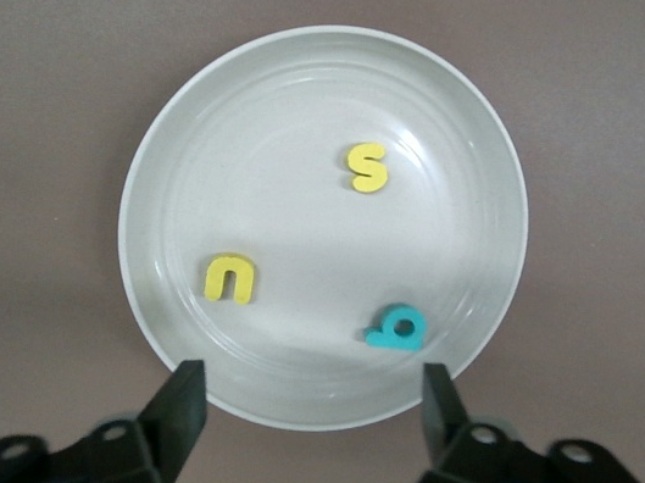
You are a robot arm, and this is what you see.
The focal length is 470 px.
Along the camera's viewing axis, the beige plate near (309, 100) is 228 millimetres out.
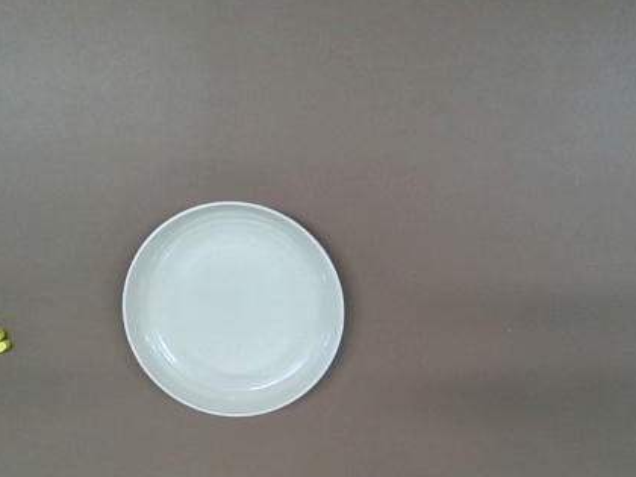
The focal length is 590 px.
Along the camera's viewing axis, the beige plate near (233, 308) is 544 millimetres out.
